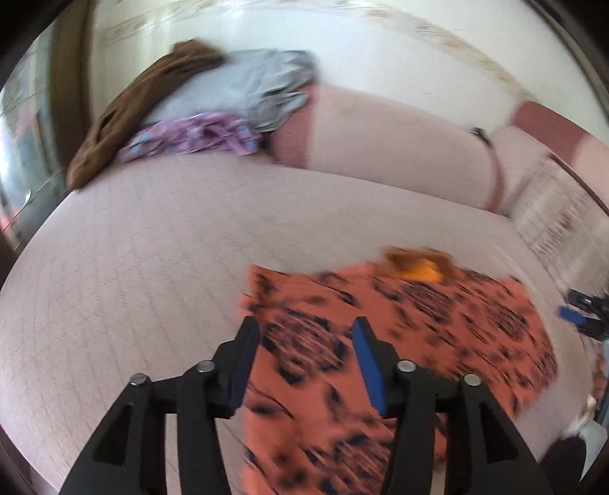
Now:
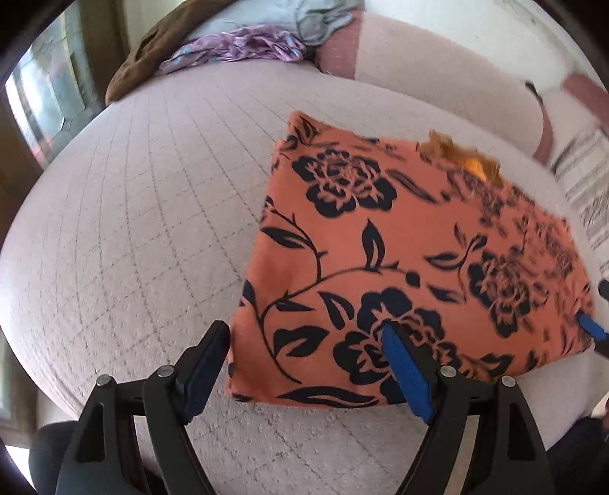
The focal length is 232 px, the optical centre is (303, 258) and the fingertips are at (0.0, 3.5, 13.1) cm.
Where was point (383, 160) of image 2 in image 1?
[337, 311]
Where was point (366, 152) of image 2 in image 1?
[321, 305]
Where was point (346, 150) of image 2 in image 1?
[302, 308]
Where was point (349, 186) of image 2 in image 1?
[308, 352]
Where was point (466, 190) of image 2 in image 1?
[415, 314]
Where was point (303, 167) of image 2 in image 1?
[266, 336]
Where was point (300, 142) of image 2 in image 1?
[261, 306]
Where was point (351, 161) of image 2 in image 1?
[306, 324]
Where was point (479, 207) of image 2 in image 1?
[427, 326]
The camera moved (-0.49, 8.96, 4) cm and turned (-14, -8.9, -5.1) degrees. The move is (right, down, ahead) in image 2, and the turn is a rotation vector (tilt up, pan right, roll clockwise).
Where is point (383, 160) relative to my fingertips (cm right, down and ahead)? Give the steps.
In image 1: (337, 311)
Lens distortion: too large to triangulate
Depth ≈ 18.1 cm
Right of the camera ≈ 7.0 cm
Down from the camera ≈ -8.6 cm
Offset = (right, down, depth) - fingertips = (7.0, -8.6, 18.1) - (0.0, 3.5, 13.1) = (7.0, -12.1, 5.0) cm
Is that point where the fingertips would close? no
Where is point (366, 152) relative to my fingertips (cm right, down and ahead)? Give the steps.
In image 1: (321, 305)
Lens distortion: too large to triangulate
Depth ≈ 18.5 cm
Right of the camera ≈ 5.6 cm
Down from the camera ≈ -9.5 cm
Offset = (right, down, depth) - fingertips = (5.6, -9.5, 18.5) - (0.0, 3.5, 13.1) = (5.6, -13.0, 5.4) cm
Is that point where the fingertips would close? no
